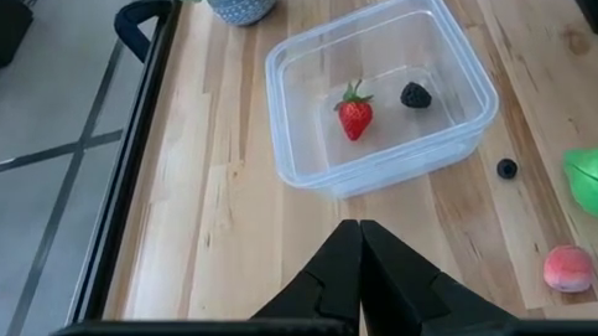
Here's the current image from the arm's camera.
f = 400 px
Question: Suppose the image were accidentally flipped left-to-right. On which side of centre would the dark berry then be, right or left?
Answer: Left.

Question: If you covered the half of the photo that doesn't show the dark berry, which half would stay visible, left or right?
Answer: Right.

